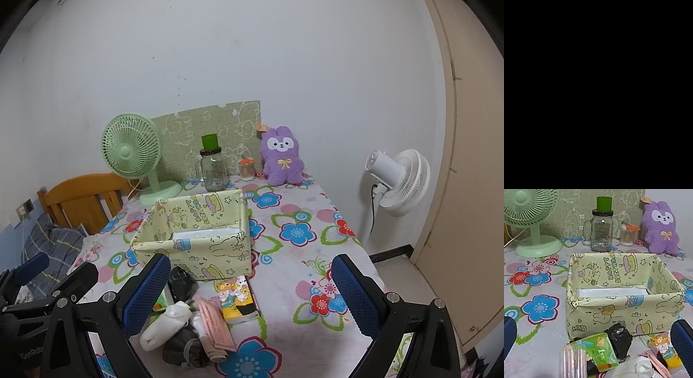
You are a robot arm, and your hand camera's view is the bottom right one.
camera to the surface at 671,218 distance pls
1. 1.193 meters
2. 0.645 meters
2
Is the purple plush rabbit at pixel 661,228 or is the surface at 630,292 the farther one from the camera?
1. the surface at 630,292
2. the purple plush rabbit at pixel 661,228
2
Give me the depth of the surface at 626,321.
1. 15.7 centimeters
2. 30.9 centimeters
2
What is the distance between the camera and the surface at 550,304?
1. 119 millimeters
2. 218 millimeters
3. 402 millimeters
3
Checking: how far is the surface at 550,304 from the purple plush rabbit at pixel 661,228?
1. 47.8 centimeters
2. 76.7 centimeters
1
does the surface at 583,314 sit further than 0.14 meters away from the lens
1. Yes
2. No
1
